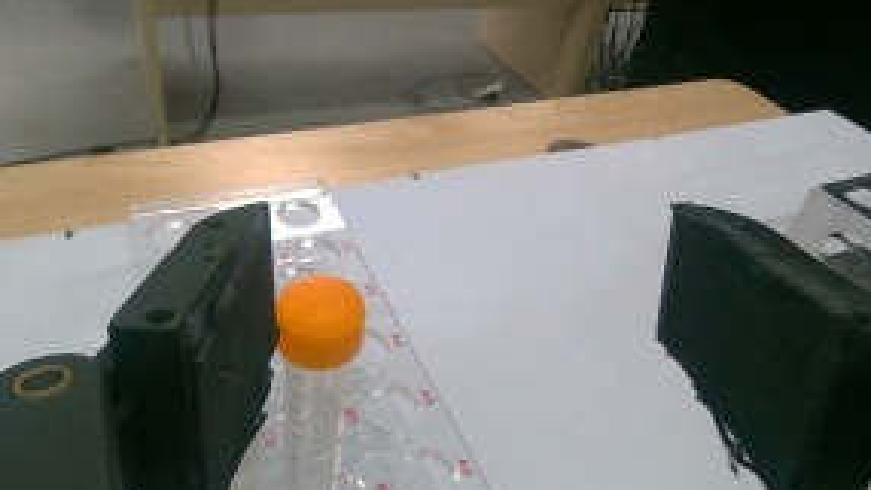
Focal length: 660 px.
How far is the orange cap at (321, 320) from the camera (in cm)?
15.2
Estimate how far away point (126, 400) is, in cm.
7.1
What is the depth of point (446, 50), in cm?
231.0
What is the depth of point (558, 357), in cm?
31.2
